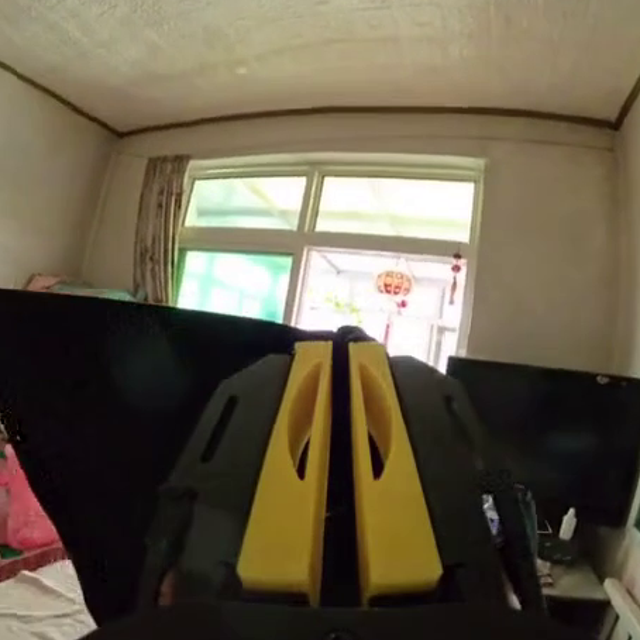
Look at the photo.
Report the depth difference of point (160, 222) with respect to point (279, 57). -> 0.6 m
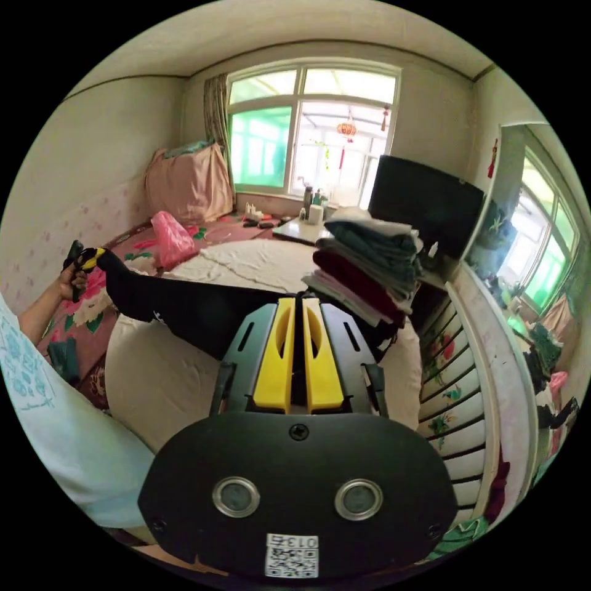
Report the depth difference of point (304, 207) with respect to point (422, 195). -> 0.5 m
